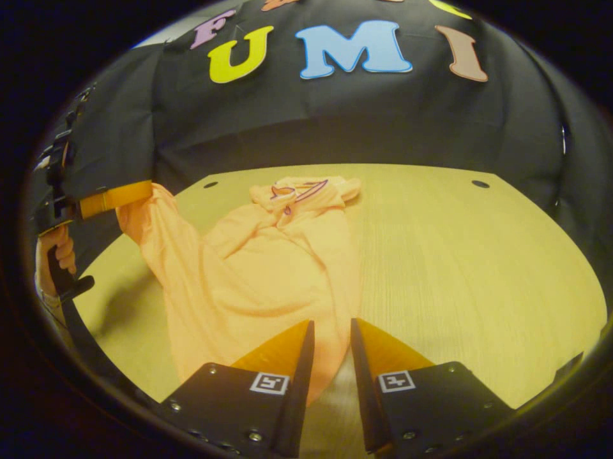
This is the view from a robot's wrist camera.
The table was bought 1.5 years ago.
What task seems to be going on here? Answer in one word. Folding
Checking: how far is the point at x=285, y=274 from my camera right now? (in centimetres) 24 cm.
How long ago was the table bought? 1.5 years ago
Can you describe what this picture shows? A fisheye view shows grippers around a light orange garment on a pale wooden table, with colourful letters on a black backdrop behind it.
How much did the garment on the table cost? I can't tell its price from the photo.
